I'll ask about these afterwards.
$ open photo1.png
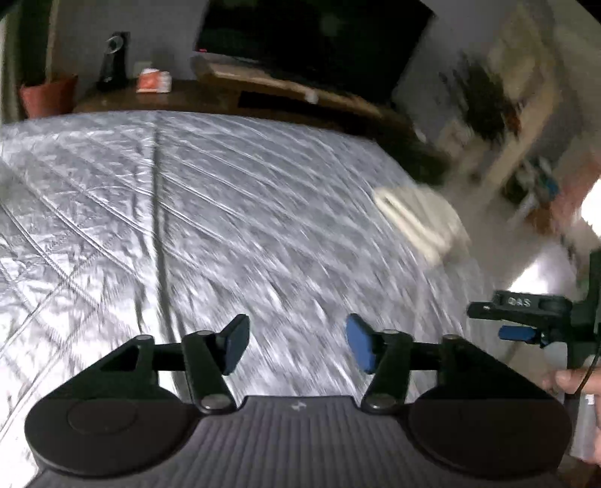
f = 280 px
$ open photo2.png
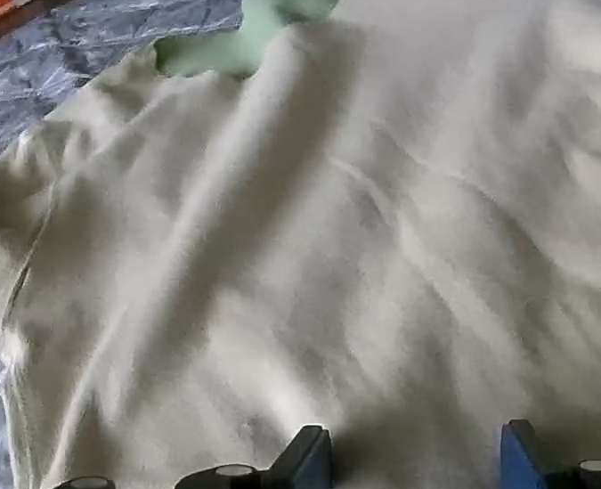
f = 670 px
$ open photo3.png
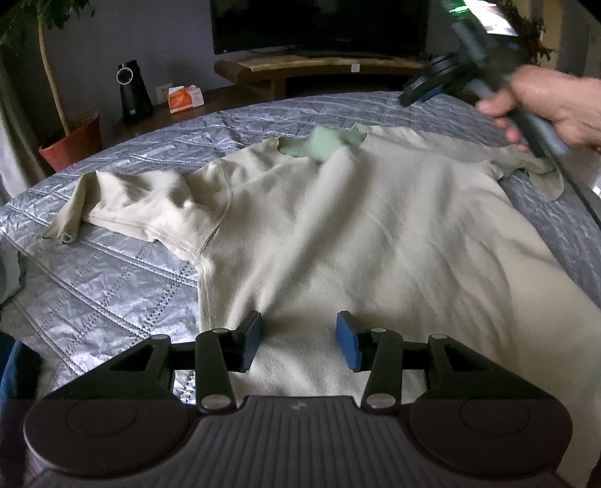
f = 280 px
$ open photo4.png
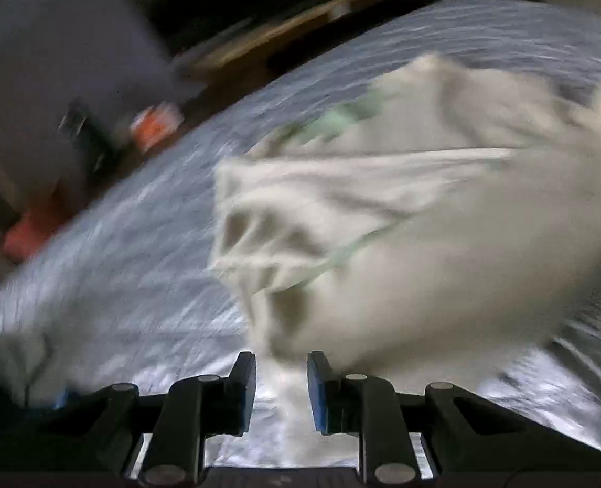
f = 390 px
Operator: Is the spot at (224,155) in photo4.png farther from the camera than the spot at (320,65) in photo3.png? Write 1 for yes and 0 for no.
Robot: 0
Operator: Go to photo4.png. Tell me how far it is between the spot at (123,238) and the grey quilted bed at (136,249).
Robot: 47 millimeters.
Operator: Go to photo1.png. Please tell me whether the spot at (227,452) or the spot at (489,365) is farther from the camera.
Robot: The spot at (489,365).
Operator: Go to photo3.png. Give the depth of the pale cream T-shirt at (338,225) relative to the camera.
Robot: 212 millimeters.
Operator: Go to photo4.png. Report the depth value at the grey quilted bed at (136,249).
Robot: 348 millimeters.
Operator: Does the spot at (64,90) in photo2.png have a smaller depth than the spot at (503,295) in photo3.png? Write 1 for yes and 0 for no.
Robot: 0
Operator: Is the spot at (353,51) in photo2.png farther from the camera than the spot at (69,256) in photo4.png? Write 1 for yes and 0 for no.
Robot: 0
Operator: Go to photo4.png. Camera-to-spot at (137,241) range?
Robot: 361 millimeters.
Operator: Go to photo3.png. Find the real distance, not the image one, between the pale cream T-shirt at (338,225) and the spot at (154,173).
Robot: 196 millimeters.
